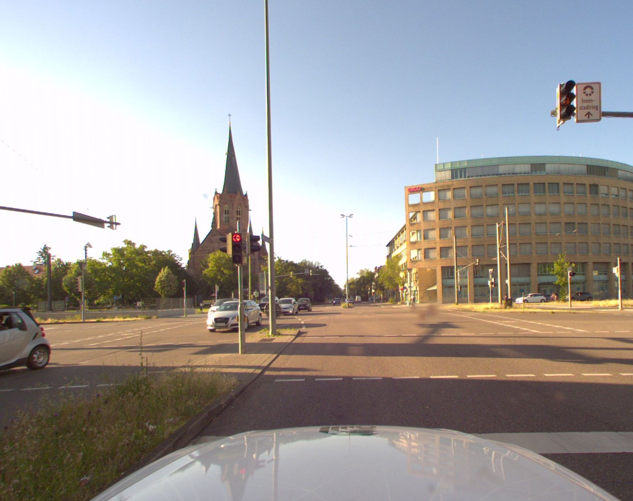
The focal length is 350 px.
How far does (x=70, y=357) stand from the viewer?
431 inches

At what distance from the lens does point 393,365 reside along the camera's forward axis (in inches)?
275

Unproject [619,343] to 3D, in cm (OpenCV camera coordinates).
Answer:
(845, 254, 878)

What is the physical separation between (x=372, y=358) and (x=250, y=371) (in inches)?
111

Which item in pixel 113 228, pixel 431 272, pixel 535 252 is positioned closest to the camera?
pixel 113 228

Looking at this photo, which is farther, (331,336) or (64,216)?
(64,216)

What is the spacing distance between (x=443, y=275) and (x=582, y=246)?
24459 mm

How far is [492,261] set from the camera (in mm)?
59348

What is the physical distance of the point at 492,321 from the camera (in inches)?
639

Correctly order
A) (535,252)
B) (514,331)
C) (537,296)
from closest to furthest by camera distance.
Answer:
(514,331) → (537,296) → (535,252)

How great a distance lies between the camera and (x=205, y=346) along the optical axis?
11212mm

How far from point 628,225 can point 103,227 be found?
271ft

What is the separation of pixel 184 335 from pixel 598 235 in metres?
72.0

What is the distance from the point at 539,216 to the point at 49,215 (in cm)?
6663

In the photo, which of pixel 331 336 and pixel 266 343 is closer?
pixel 266 343

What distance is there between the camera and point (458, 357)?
7605mm

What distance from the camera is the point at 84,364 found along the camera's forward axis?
907 centimetres

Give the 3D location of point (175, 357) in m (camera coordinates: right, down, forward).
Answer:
(-3.68, 2.82, 9.21)

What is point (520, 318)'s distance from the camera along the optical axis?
17.6 meters

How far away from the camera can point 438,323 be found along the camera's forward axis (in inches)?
623

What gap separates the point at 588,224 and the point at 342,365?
2827 inches

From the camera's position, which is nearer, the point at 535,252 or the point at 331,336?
the point at 331,336

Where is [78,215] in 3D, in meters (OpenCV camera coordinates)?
(-12.76, -1.74, 20.30)
